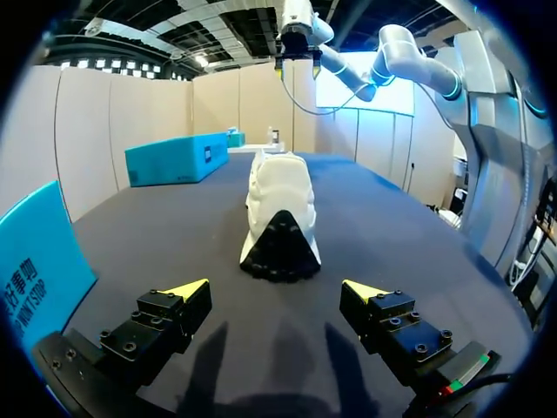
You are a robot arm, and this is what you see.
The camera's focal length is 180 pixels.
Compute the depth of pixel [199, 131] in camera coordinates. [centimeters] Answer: 253.1 centimeters.
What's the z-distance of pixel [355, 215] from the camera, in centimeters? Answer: Pixel [355, 215] sits about 32.6 centimeters away.
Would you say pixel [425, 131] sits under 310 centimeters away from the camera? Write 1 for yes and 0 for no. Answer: 1
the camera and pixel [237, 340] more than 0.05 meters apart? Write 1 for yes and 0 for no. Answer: 1
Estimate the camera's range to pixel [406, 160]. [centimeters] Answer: Around 194.4 centimeters.
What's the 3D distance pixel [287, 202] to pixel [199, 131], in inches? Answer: Approximately 116.7 inches.
